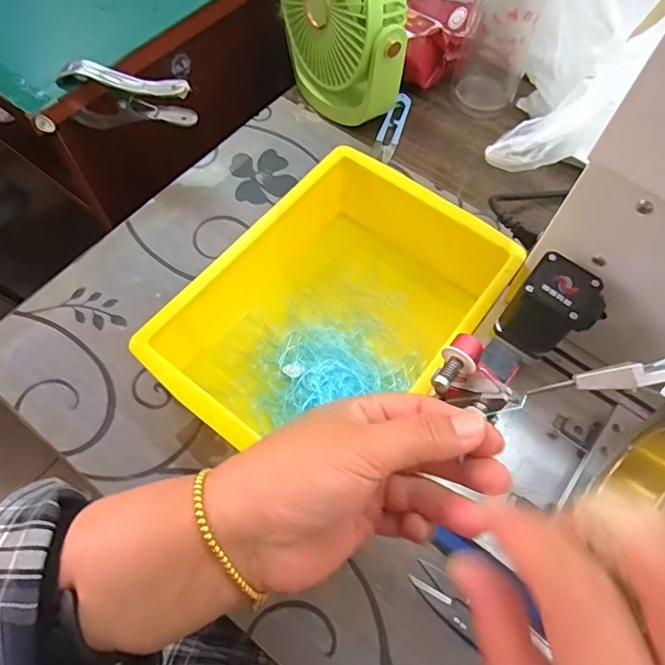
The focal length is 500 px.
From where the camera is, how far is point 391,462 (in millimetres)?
217

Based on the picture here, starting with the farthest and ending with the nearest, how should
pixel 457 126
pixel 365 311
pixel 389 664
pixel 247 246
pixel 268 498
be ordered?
1. pixel 457 126
2. pixel 365 311
3. pixel 247 246
4. pixel 389 664
5. pixel 268 498

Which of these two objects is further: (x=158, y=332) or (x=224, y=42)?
(x=224, y=42)

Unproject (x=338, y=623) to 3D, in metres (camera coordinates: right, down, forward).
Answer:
(0.004, 0.192, 0.328)

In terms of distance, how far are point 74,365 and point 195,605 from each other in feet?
0.85

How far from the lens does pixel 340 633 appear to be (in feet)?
1.07

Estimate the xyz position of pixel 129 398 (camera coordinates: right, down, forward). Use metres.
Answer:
(-0.160, 0.052, 0.392)

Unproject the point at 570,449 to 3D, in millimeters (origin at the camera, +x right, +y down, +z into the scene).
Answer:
(171, 84, 358)

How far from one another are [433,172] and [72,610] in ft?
1.50

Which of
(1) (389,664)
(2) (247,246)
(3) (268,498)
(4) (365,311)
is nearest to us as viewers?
(3) (268,498)

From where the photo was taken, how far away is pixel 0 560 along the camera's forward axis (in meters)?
0.22

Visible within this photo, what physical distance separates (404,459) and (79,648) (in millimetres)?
162

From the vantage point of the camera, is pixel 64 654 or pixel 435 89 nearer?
pixel 64 654

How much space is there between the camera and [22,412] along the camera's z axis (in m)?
0.39

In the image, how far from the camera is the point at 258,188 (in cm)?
49.1

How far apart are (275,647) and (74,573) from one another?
0.16m

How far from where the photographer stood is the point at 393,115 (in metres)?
0.53

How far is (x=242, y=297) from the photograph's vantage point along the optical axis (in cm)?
40.5

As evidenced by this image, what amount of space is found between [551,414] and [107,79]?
1.504 ft

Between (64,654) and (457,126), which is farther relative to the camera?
(457,126)

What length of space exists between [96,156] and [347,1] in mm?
288

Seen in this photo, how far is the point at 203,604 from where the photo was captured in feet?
0.71

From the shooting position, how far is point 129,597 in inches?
8.51
